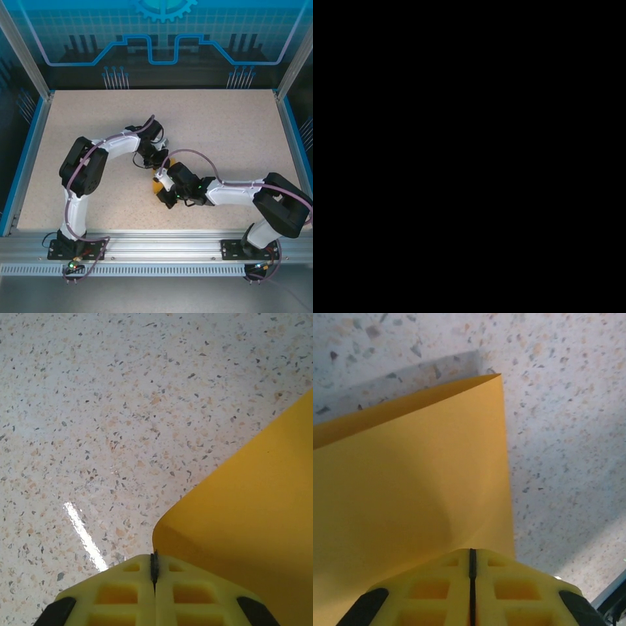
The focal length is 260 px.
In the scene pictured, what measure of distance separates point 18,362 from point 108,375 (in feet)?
0.25

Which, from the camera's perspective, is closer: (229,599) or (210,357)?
(229,599)

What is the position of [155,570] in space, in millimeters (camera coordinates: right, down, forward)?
(0, 30, 77)

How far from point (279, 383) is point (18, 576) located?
17.7 cm

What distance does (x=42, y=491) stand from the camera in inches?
6.05

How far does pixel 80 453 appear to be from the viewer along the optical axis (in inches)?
6.04

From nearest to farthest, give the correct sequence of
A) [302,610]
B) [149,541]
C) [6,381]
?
1. [302,610]
2. [149,541]
3. [6,381]

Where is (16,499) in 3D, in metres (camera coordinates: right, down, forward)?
(-0.086, 0.019, 0.157)

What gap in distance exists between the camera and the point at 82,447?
15.4cm

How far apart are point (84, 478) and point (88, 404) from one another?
4.7cm

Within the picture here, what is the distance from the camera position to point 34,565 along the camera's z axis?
14.3 centimetres

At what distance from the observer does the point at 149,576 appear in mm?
73

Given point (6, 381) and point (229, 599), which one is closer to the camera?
point (229, 599)

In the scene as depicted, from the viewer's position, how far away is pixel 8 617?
140 millimetres

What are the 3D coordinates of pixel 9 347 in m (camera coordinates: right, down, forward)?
(-0.110, -0.091, 0.191)

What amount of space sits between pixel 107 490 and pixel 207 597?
0.09 meters

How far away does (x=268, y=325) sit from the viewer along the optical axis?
0.14 m

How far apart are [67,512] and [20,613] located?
60 mm

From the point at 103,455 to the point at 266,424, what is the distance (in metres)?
0.09

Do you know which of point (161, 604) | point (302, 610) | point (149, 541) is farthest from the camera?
point (149, 541)

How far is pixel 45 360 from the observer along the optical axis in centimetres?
17.9

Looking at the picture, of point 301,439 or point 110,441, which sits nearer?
point 301,439

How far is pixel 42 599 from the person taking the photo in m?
0.14
